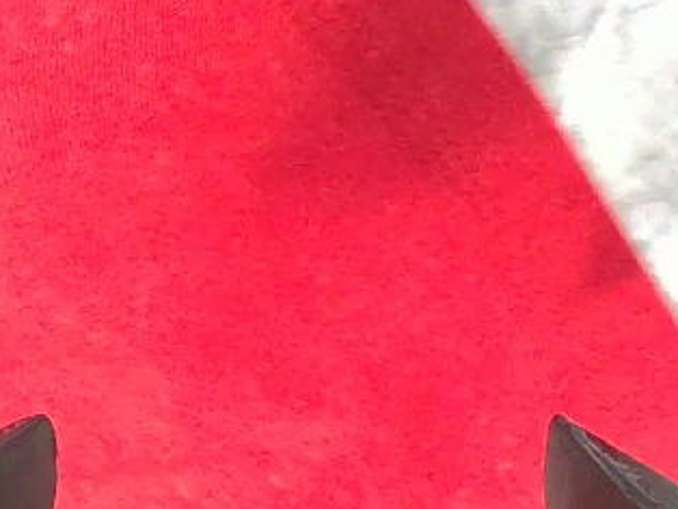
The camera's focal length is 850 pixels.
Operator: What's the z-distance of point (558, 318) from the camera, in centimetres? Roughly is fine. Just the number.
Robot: 18
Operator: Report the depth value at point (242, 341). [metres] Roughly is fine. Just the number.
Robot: 0.18
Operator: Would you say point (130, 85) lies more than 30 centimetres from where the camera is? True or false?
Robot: false
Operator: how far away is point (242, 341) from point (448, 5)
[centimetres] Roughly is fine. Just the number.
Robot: 8
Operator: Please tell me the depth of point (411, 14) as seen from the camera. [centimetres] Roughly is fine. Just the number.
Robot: 15
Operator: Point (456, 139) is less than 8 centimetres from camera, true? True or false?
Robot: false
